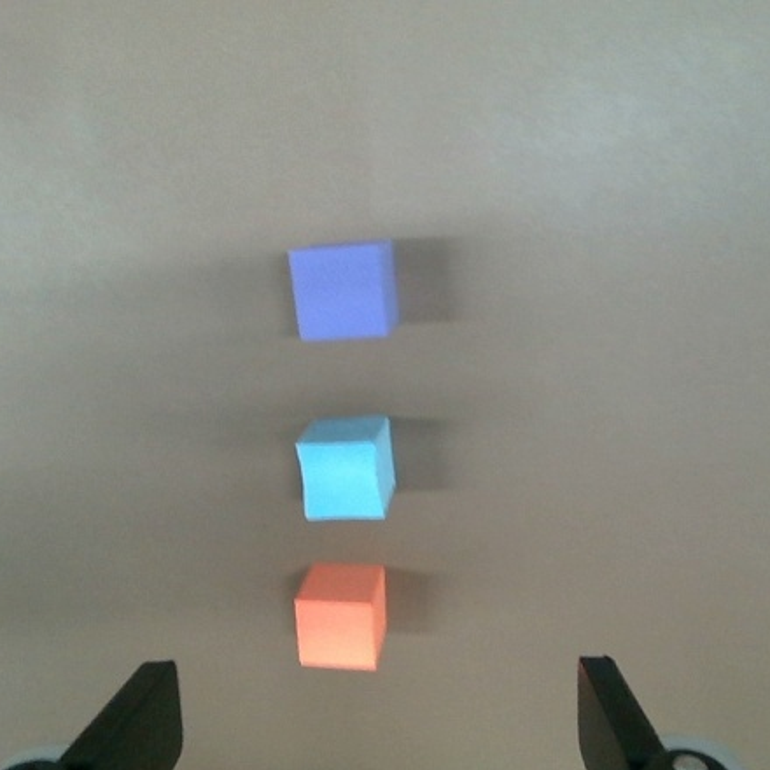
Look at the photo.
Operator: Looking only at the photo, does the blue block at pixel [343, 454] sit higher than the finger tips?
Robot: yes
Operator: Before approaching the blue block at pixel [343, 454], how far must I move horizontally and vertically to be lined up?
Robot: left: 4.3 cm / up: 0.1 cm
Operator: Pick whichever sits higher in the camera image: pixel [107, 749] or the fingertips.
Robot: the fingertips
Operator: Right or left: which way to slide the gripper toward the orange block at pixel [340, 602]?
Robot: left
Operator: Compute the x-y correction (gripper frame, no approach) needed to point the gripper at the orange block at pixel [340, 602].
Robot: left: 5.1 cm / down: 12.2 cm
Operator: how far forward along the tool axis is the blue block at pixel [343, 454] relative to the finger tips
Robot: approx. 31.8 cm
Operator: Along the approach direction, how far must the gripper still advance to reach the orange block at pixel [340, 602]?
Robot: approx. 35.3 cm
